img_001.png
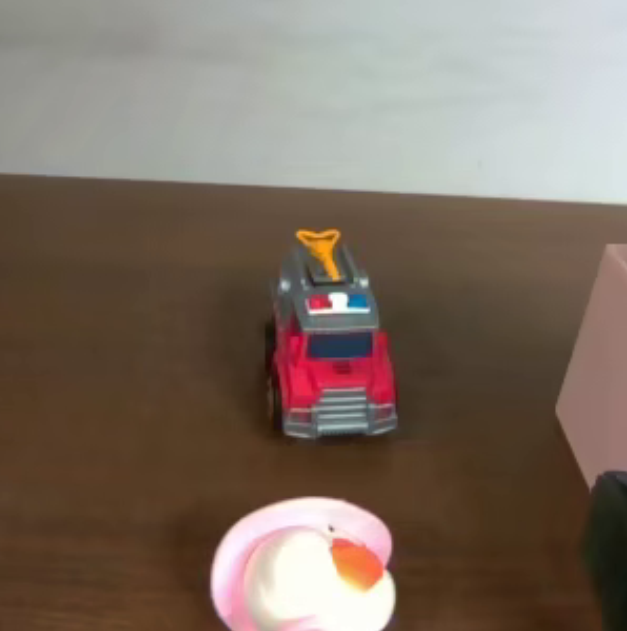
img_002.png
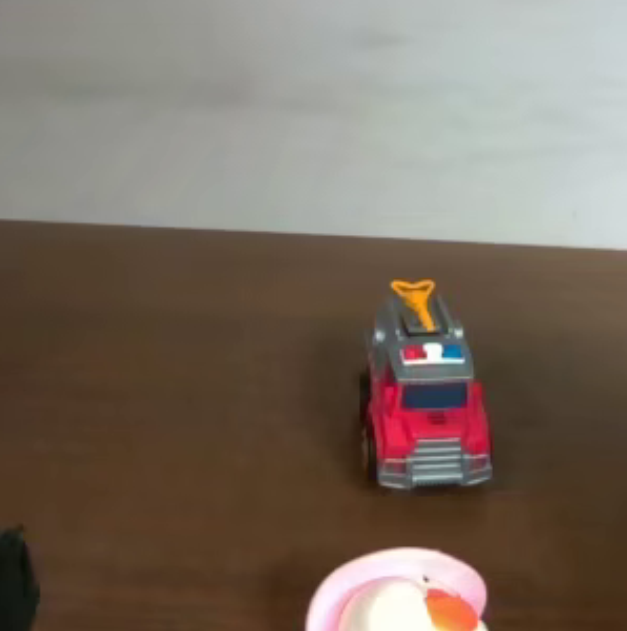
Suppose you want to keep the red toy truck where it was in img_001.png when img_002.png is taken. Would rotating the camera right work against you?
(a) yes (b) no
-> (b) no
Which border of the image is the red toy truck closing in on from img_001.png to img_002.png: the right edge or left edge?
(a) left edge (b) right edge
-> (b) right edge
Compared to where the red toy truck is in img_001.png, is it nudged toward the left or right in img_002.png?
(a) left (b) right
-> (b) right
